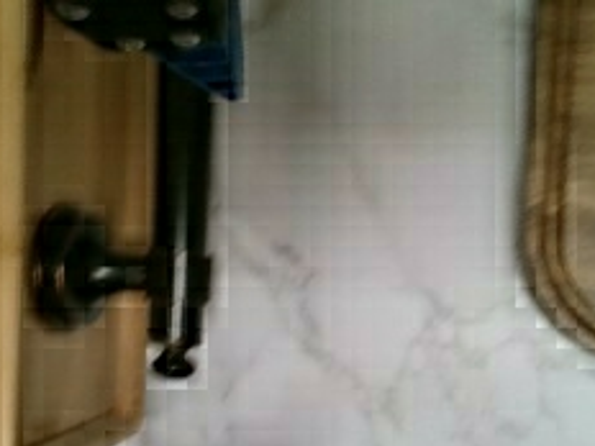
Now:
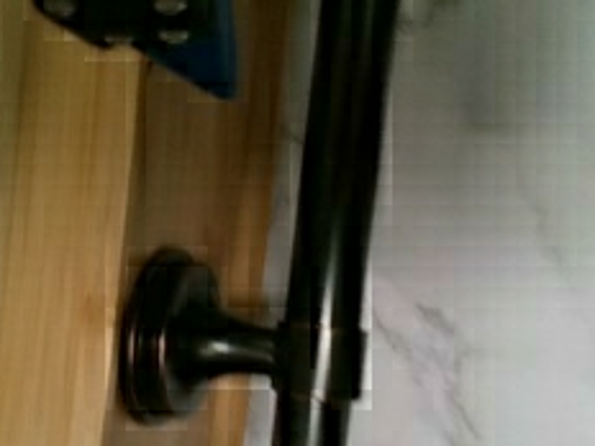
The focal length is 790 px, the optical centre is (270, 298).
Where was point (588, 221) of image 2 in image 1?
[393, 168]
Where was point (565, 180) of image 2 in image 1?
[375, 137]
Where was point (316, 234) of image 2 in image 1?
[168, 184]
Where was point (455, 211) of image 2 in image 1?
[296, 164]
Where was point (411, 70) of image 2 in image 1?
[258, 55]
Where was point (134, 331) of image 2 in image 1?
[38, 263]
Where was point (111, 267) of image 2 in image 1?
[15, 213]
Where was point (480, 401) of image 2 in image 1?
[322, 309]
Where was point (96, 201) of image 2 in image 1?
[1, 167]
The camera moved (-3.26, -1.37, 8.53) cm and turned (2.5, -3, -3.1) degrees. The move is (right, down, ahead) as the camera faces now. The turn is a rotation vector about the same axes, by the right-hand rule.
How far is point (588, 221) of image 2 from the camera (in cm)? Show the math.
Match in image 1: (393, 168)
Lens distortion: small
Corrected for the turn = (393, 168) rotated by (-2.5, 3, 3.1) degrees = (441, 210)
Parallax in x = 441 − 588 = -147 px
Pixels from centre = 441 − 270 = 171 px
Depth = (focal length × move right − pixels from centre × move ahead) / parallax = (790 × (-3.26) − 171 × 8.53) / (-147) = (-2575.4 − 1458.63) / (-147) = -4034.03 / (-147) = 27.4 cm
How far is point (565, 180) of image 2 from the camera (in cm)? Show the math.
Match in image 1: (375, 137)
Lens distortion: small
Corrected for the turn = (375, 137) rotated by (-2.5, 3, 3.1) degrees = (424, 178)
Parallax in x = 424 − 565 = -141 px
Pixels from centre = 424 − 270 = 154 px
Depth = (focal length × move right − pixels from centre × move ahead) / parallax = (790 × (-3.26) − 154 × 8.53) / (-141) = (-2575.4 − 1313.62) / (-141) = -3889.02 / (-141) = 27.6 cm
